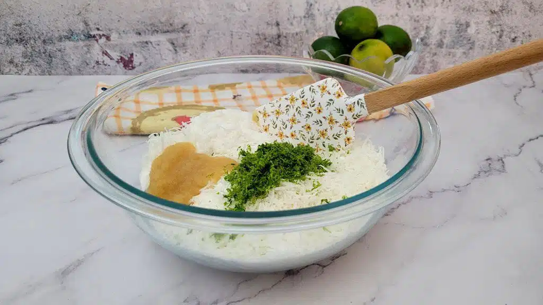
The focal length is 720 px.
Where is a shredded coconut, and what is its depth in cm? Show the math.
Pixel: (279, 198)
Opposite edges: (142, 186), (372, 218)
Size in pixels = √((372 - 142)² + (218 - 186)²) = 232 px
Actual size ≈ 18.2 cm
Distance from the camera = focal length · actual size / size in pixels = 720 · 18.2 / 232 = 56.5 cm
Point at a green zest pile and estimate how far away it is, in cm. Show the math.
Pixel: (270, 171)
Opposite edges: (224, 195), (314, 152)
Size in pixels = √((314 - 224)² + (195 - 152)²) = 100 px
Actual size ≈ 8.1 cm
Distance from the camera = focal length · actual size / size in pixels = 720 · 8.1 / 100 = 58.3 cm
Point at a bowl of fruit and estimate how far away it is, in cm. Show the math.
Pixel: (366, 46)
Opposite edges: (304, 44), (418, 53)
Size in pixels = √((418 - 304)² + (53 - 44)²) = 114 px
Actual size ≈ 12.3 cm
Distance from the camera = focal length · actual size / size in pixels = 720 · 12.3 / 114 = 77.7 cm
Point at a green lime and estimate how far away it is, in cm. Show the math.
Pixel: (356, 24)
Opposite edges: (335, 29), (376, 19)
Size in pixels = √((376 - 335)² + (29 - 19)²) = 42 px
Actual size ≈ 4.5 cm
Distance from the camera = focal length · actual size / size in pixels = 720 · 4.5 / 42 = 77.1 cm
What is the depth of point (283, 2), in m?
0.856
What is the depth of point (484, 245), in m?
0.600
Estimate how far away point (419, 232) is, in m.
0.615
